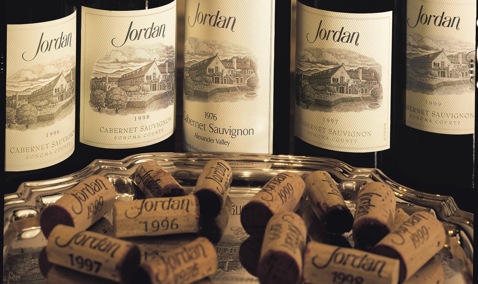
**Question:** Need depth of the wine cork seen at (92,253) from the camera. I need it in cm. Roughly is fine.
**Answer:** 48

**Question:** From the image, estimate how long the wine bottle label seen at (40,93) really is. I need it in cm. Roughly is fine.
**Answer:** 9

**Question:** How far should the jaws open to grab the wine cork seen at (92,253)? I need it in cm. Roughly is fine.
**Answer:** 2

